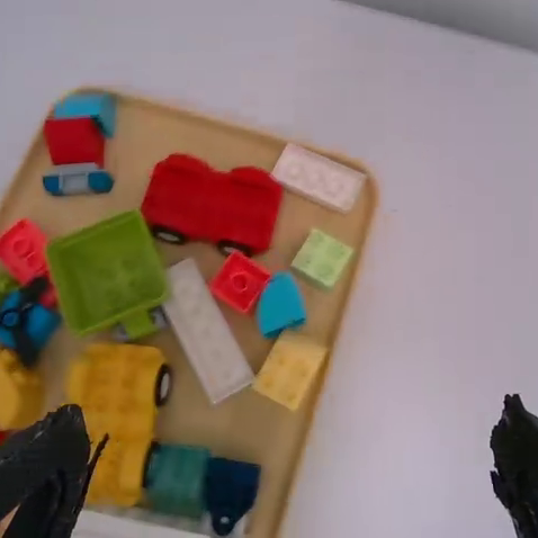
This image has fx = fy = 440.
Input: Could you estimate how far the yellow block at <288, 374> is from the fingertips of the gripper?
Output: 0.189 metres
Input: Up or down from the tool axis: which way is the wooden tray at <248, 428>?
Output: down
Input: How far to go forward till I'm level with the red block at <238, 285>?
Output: 0.191 metres
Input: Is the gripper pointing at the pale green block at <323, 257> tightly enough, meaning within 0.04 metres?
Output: no
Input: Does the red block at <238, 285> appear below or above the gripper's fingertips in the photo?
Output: above
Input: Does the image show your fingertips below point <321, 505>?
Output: no
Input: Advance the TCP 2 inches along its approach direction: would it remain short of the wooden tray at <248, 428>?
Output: yes
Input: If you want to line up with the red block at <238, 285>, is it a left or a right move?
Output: left
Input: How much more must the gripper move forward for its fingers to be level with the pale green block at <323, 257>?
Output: 0.206 metres
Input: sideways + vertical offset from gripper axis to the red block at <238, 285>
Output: left: 0.033 metres, then down: 0.065 metres
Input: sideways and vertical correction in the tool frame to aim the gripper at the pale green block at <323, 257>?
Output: right: 0.025 metres, then down: 0.051 metres
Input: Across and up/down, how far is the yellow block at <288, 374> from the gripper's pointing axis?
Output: right: 0.001 metres, then down: 0.109 metres
